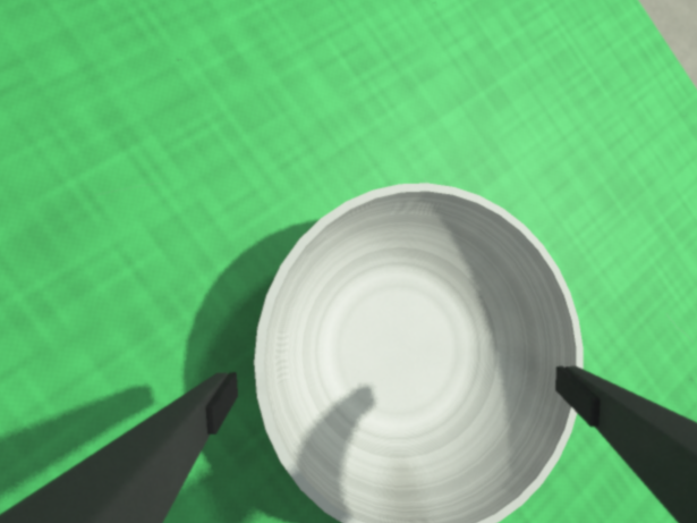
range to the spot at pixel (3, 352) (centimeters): 17.2
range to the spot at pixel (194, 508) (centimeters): 18.0
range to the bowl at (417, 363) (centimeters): 20.3
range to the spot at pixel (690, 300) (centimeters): 24.7
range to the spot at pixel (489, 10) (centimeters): 23.9
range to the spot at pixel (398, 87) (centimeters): 22.1
